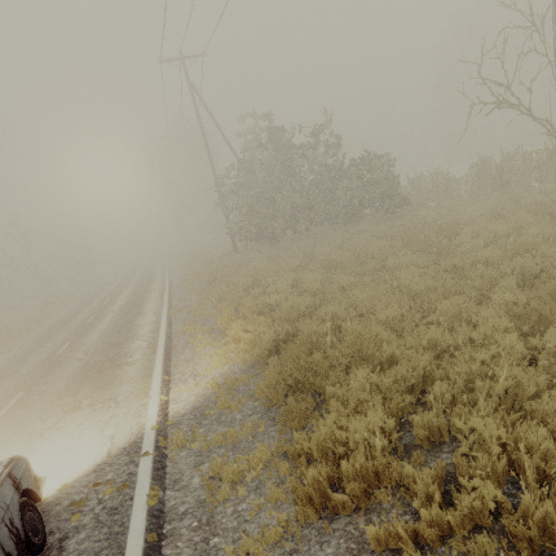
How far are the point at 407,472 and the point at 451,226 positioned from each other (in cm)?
1027

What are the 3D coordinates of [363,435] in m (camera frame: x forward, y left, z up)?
(4.04, -0.87, -1.60)

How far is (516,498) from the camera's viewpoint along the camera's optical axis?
10.6 ft

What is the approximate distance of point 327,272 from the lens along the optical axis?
13.3 metres

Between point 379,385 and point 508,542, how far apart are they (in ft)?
7.20

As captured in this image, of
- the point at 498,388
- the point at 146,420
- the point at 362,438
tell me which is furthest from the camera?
the point at 146,420

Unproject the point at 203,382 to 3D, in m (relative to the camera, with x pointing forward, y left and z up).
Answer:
(7.76, 1.44, -2.02)

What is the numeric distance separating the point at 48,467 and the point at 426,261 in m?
9.11

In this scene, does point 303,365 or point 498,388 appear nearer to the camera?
point 498,388

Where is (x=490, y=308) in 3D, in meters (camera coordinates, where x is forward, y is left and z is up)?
(6.19, -3.16, -0.48)

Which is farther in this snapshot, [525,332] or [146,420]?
[146,420]

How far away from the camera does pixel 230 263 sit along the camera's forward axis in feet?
73.7

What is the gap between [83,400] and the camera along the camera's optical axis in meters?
8.19

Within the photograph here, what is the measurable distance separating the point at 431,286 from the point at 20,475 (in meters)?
7.17

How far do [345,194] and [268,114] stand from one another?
24.8 ft

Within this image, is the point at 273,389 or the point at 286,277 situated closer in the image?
the point at 273,389

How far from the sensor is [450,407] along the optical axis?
4.68 metres

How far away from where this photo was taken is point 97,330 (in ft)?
51.1

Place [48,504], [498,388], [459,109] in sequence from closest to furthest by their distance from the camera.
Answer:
[498,388] < [48,504] < [459,109]

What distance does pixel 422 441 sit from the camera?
407 cm
